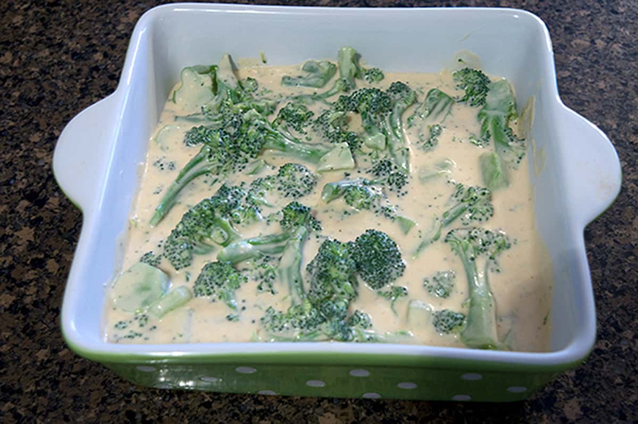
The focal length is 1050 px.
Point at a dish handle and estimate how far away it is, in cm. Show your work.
Position in the image: (589, 166)
Endpoints: (574, 111), (597, 214)
Apparent span = √((597 - 574)² + (214 - 111)²) = 106 px
Real span ≈ 4.9 cm
Distance from the camera = focal length · real span / apparent span = 1050 · 4.9 / 106 = 48.5 cm
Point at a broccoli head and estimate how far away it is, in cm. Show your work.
Position in the image: (209, 226)
Endpoints: (166, 257), (245, 194)
Apparent span = √((245 - 166)² + (257 - 194)²) = 101 px
Real span ≈ 4.9 cm
Distance from the camera = focal length · real span / apparent span = 1050 · 4.9 / 101 = 50.9 cm
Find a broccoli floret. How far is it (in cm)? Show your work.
Position in the image: (476, 276)
Endpoints: (476, 227), (483, 347)
Apparent span = √((483 - 476)² + (347 - 227)²) = 120 px
Real span ≈ 5.6 cm
Distance from the camera = focal length · real span / apparent span = 1050 · 5.6 / 120 = 49.0 cm
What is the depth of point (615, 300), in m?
0.523
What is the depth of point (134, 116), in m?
0.529
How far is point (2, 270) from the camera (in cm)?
54.1
